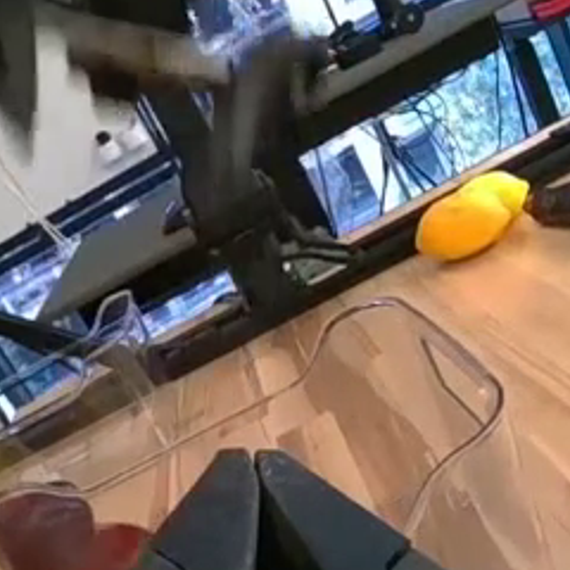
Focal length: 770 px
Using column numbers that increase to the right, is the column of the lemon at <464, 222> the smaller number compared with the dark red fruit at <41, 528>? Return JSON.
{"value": "no"}
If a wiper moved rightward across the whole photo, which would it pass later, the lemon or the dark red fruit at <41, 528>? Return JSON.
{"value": "the lemon"}
